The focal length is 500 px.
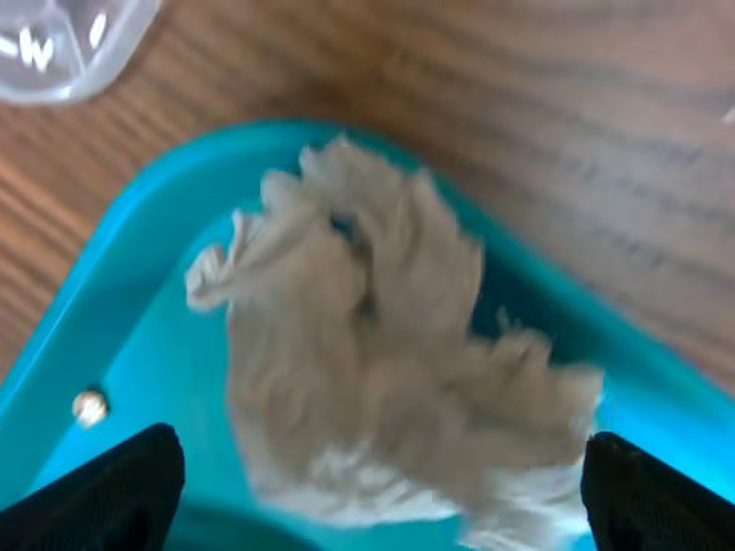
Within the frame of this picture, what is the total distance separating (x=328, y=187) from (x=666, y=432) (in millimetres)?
100

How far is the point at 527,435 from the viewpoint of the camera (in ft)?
0.338

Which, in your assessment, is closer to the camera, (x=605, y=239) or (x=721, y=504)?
(x=721, y=504)

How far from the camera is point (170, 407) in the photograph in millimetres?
131

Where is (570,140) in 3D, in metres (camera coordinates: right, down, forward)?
(0.046, -0.031, 0.110)

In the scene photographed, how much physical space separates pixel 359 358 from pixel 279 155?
0.045 metres

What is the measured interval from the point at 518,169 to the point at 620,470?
0.216 feet

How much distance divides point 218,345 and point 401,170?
6.4 centimetres

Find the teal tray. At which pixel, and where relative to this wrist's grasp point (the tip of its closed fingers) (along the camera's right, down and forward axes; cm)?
[123,401], offset (-6.6, -0.1, 3.7)

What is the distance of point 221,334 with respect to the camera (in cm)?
12.5

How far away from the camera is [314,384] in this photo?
10.3cm

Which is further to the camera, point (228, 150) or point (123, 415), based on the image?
point (123, 415)

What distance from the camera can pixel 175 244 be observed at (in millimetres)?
119

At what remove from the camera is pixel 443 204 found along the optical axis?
0.334 ft

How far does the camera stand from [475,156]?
0.113 meters

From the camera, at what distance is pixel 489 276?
111mm

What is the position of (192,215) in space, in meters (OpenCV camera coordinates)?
(-0.040, -0.014, 0.114)

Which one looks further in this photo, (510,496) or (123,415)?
(123,415)

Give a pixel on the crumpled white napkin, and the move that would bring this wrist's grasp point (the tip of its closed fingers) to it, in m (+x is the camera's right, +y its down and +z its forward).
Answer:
(383, 352), offset (0.001, -0.018, 0.008)
